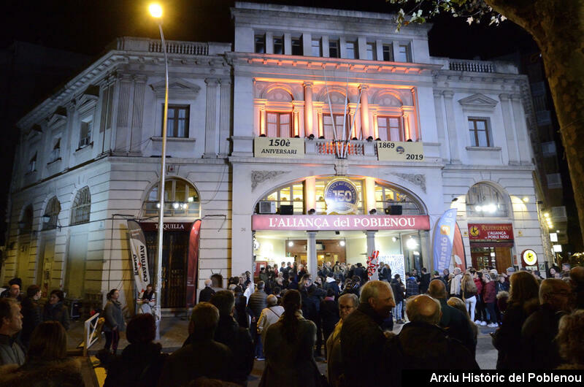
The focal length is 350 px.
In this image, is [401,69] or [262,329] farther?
[401,69]

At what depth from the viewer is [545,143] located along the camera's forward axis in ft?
101

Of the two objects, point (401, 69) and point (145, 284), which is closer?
point (145, 284)

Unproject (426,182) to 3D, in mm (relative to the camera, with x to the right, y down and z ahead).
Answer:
(7561, -635, 19500)

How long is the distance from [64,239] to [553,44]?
2347 cm

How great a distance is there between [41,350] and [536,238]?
23.6 m

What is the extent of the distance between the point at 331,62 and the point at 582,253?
17.0 meters

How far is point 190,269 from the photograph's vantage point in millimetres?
16797

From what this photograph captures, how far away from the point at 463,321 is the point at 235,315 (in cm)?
690

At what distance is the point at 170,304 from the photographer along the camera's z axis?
1706 cm

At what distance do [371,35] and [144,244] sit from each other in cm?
1751

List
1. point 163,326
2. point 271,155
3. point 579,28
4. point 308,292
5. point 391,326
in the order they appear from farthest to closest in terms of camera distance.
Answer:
point 271,155 → point 163,326 → point 308,292 → point 391,326 → point 579,28

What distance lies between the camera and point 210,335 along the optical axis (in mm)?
3404

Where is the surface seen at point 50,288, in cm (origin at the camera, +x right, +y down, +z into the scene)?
(-1442, 565, 2077)

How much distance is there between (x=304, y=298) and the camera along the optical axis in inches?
370

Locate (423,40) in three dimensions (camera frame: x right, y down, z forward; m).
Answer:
(8.11, -9.41, 21.38)

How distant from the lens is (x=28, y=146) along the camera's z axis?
26266mm

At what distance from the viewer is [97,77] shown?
20.5m

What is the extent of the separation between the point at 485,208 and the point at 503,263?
3307mm

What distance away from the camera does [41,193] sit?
23438 mm

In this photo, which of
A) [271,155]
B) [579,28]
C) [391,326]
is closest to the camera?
[579,28]

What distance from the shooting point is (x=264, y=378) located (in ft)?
13.7

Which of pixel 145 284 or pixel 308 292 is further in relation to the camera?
pixel 145 284
